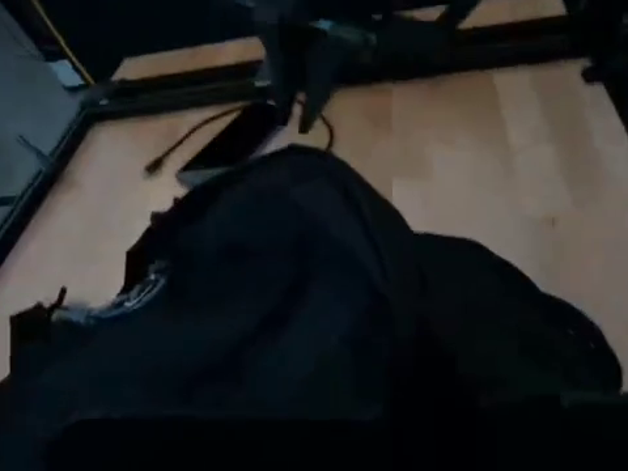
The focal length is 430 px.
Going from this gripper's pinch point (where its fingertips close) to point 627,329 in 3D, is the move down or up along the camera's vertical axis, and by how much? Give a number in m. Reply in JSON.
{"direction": "down", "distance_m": 0.053}

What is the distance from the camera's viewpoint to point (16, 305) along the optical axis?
1.642ft

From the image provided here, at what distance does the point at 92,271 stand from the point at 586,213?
1.726ft

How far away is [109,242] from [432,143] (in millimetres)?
398

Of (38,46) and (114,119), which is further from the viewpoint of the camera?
(38,46)

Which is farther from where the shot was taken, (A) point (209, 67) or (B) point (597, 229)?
(A) point (209, 67)

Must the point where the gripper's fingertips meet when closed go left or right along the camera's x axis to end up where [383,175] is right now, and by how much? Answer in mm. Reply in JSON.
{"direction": "right", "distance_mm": 58}

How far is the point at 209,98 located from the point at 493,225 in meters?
0.456

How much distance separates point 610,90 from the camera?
1.501 ft

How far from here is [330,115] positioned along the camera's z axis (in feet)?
1.841

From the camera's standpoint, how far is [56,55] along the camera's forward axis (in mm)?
2782

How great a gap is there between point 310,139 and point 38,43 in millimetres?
2955

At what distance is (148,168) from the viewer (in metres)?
0.592

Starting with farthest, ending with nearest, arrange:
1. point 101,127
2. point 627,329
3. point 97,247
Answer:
point 101,127 → point 97,247 → point 627,329

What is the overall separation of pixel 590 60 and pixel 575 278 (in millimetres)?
321

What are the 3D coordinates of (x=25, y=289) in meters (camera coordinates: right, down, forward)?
(-0.328, 0.062, 0.512)

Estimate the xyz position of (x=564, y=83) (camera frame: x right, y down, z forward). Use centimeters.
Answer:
(30.3, -18.5, 48.5)

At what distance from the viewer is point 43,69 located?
325.4 cm

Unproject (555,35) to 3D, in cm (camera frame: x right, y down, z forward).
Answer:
(31.5, -26.1, 52.5)

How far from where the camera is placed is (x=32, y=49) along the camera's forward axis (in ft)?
11.469

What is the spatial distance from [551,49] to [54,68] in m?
3.238

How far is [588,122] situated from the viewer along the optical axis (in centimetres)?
43.9

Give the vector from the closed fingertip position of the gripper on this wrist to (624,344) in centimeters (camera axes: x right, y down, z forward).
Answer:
(21.9, 6.4, 19.4)

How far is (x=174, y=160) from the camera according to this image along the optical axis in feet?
1.939

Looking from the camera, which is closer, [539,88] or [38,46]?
[539,88]

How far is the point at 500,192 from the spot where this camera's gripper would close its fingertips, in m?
0.356

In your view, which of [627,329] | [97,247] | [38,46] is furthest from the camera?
[38,46]
